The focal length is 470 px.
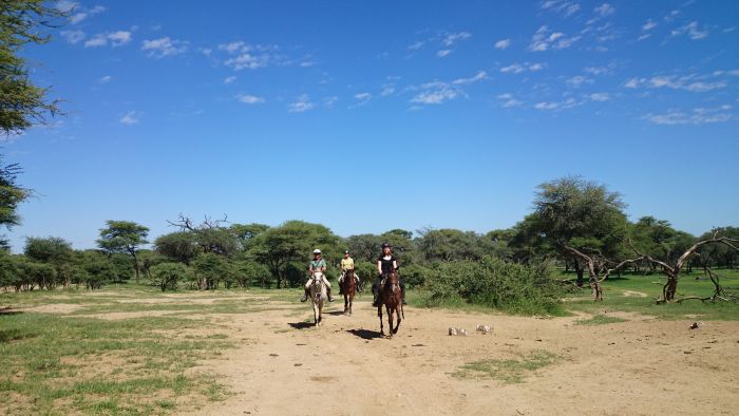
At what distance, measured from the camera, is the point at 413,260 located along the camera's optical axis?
6838cm

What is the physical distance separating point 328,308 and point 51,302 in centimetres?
1752

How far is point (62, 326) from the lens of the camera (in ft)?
51.1

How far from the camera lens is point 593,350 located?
36.9ft

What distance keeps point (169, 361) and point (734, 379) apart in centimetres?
1054

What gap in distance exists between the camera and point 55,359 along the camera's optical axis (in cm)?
1012

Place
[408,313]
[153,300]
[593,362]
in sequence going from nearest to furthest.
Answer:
[593,362], [408,313], [153,300]

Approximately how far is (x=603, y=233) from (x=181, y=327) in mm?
42819

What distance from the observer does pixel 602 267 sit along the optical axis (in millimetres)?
26203

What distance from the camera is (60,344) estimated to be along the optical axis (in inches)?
472

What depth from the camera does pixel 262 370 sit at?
9.76 meters

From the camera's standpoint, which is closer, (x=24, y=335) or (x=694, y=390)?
(x=694, y=390)

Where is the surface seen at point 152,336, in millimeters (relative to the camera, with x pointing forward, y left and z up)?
(13719, 6362, -3761)

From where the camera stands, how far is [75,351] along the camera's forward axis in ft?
35.9

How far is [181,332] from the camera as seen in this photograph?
14.8m

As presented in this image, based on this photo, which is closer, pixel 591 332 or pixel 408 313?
pixel 591 332

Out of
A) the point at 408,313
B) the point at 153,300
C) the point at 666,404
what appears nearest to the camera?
the point at 666,404

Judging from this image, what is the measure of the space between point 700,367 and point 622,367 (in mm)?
1254

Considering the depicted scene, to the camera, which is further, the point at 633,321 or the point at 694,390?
the point at 633,321

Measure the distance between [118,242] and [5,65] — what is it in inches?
2534

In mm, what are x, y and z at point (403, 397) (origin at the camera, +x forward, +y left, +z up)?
(7797, -572, -3158)

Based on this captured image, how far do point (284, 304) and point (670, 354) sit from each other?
20.0 m

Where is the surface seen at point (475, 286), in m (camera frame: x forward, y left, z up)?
(21.89, -4.96, -3.68)
